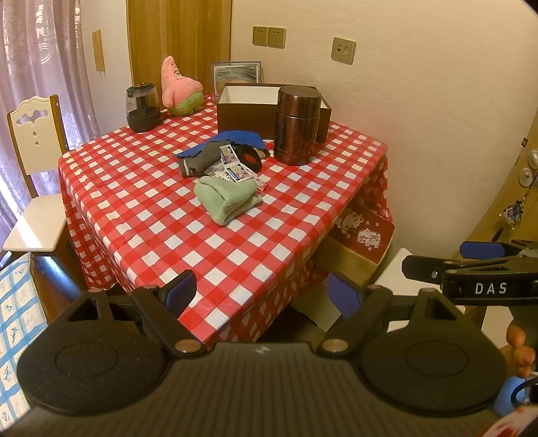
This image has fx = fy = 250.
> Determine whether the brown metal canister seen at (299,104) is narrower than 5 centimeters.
No.
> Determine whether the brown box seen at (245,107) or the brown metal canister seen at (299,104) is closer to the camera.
The brown metal canister.
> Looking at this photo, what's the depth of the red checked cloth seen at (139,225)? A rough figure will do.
~47 centimeters.
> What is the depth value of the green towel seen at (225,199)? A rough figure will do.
~47 centimeters.
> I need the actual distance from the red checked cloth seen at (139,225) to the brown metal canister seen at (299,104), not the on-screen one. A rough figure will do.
~45 centimeters.
